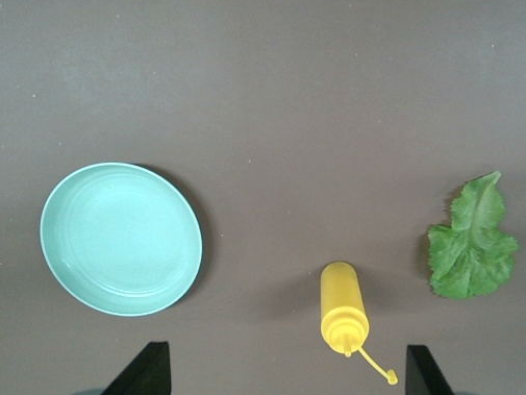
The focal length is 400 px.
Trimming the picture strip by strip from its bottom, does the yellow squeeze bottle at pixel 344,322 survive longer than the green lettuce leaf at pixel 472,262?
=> No.
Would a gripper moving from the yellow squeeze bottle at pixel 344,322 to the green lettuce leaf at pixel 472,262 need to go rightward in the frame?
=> Yes.
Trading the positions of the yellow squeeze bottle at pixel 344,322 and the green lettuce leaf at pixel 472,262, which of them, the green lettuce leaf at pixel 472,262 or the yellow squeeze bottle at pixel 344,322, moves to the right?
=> The yellow squeeze bottle.
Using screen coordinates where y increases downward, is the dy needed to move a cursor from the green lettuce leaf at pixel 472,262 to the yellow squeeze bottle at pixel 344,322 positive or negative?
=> Positive.
